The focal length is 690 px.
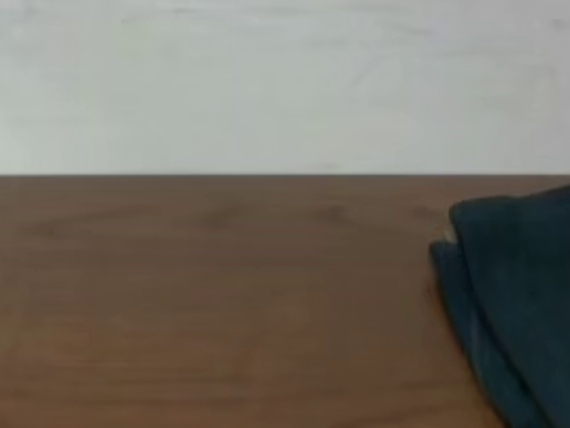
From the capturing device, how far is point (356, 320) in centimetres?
42.7

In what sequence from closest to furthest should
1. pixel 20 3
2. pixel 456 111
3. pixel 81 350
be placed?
1. pixel 81 350
2. pixel 20 3
3. pixel 456 111

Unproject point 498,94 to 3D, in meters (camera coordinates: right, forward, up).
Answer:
(0.166, 0.582, 0.093)

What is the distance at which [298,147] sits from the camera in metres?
0.587

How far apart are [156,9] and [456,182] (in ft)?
0.945

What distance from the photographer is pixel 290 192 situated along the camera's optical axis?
0.589m

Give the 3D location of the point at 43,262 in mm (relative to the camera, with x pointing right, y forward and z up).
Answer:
(-169, 465, -34)

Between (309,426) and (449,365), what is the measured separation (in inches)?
3.82

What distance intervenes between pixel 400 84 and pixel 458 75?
0.044 meters

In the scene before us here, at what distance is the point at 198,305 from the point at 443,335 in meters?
0.147

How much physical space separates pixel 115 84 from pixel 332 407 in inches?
12.82

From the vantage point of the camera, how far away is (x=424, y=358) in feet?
1.307

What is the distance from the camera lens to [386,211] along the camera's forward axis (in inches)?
22.20

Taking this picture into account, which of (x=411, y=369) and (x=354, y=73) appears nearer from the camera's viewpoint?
(x=411, y=369)

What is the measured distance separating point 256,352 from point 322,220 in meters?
0.176

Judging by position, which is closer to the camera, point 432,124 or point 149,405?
point 149,405

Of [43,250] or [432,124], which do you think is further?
[432,124]

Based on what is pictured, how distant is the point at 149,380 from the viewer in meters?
0.362

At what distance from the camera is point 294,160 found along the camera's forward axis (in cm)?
59.1

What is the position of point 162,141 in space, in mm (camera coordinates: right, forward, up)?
(-103, 575, 60)

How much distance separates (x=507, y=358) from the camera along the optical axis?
385 millimetres

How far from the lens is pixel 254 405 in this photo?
0.352m

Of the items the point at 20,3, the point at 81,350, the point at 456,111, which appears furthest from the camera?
the point at 456,111
